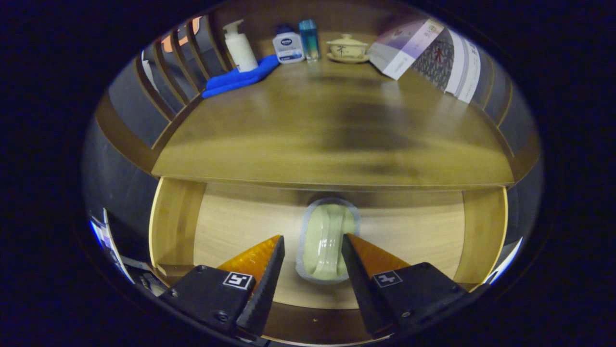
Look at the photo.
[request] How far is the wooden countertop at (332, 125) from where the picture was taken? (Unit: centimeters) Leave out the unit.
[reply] 13.1
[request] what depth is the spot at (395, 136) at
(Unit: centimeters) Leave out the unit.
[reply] 11.9
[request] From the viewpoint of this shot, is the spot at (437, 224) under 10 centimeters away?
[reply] No
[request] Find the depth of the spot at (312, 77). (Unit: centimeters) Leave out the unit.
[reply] 19.2
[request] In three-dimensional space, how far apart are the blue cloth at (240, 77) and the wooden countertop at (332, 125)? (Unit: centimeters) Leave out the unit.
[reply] 22.0
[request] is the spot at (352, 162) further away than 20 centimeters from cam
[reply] No
